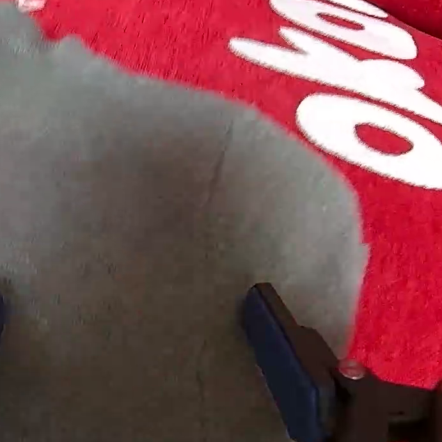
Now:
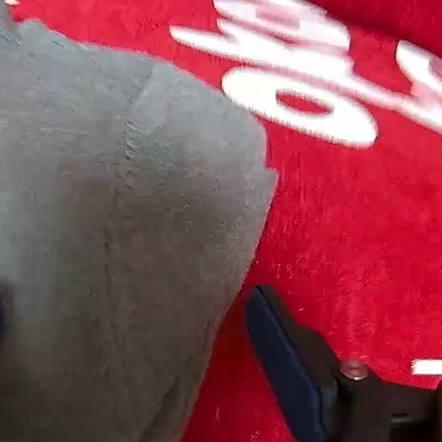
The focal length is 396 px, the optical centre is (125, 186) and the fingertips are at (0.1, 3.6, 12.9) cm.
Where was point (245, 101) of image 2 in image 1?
[323, 138]
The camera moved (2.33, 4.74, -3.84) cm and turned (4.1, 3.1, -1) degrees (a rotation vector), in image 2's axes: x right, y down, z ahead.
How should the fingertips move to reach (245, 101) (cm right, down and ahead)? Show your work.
In image 1: (323, 138)
Lens distortion: noticeable, but triangulation still works here
Corrected for the turn = (323, 138) rotated by (-4.1, -3.1, 1) degrees = (296, 171)
Parallax in y = 171 − 101 = 70 px
Pixels from centre = 171 − 186 = -15 px
Depth = (focal length × move down − pixels from centre × move ahead) / parallax = (396 × 4.74 − (-15) × (-3.84)) / 70 = (1877.04 − 57.6) / 70 = 1819.44 / 70 = 26.0 cm
Right of the camera ≈ 8.3 cm
Down from the camera ≈ -5.9 cm
From the fingertips = (right, down, depth) − fingertips = (8.3, -5.9, 26.0) − (0.1, 3.6, 12.9) = (8.2, -9.5, 13.1) cm
Between the fingers? no
